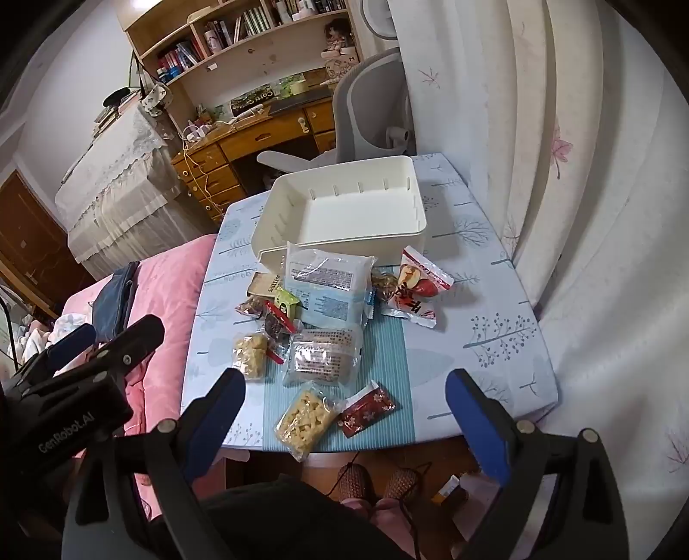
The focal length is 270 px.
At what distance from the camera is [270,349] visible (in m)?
0.415

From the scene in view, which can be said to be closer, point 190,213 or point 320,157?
point 320,157

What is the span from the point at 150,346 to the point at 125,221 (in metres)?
1.857

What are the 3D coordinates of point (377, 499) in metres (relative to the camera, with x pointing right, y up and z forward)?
(0.115, -0.713, 0.727)

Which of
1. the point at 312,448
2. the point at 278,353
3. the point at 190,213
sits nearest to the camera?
the point at 312,448

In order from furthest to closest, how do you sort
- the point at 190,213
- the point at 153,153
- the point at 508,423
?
the point at 190,213 → the point at 153,153 → the point at 508,423

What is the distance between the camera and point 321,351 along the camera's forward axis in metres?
0.348

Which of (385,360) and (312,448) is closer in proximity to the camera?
(312,448)

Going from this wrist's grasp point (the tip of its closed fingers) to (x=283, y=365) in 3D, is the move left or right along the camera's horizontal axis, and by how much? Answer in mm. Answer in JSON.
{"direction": "left", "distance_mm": 98}

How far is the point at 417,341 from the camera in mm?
369

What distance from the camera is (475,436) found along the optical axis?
3.19 inches

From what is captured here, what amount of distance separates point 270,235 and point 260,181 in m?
1.234

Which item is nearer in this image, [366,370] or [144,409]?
[366,370]

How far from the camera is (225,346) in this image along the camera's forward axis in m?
0.446

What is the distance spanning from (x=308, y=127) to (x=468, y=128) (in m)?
0.896

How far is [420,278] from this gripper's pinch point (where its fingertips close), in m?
0.244

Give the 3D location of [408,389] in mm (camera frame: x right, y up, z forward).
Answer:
(85, -125, 337)

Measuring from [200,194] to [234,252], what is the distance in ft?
3.487

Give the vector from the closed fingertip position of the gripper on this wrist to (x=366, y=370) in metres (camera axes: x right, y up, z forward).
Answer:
(0.029, -0.068, 0.238)

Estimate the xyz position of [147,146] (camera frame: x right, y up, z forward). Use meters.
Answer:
(-1.156, 0.881, 1.032)

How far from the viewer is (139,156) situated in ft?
3.402

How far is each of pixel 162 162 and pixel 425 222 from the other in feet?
5.203

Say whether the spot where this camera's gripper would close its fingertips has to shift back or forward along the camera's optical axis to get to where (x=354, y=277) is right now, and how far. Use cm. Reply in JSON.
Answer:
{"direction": "forward", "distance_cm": 23.5}

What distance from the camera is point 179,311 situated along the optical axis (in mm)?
715

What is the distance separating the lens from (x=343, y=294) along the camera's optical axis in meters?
0.373

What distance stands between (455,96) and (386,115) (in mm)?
322

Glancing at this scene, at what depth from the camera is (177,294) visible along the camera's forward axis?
29.55 inches
